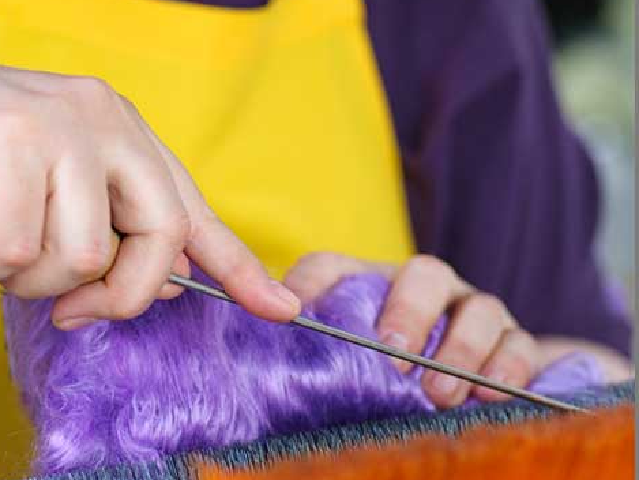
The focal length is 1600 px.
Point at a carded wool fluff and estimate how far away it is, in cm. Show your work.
Pixel: (215, 377)
Endpoints: (19, 389), (587, 356)
Apparent span = √((587 − 19)² + (389 − 356)²) = 569 px
Real span ≈ 21.2 cm
Depth = focal length × real span / apparent span = 1600 × 21.2 / 569 = 59.6 cm
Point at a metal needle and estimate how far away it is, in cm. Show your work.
Pixel: (390, 352)
Endpoints: (169, 278), (586, 409)
Apparent span = √((586 − 169)² + (409 − 278)²) = 437 px
Real span ≈ 16.1 cm
Depth = focal length × real span / apparent span = 1600 × 16.1 / 437 = 58.9 cm
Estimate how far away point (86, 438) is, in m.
0.57
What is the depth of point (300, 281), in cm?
67.8
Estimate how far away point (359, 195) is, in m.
0.89
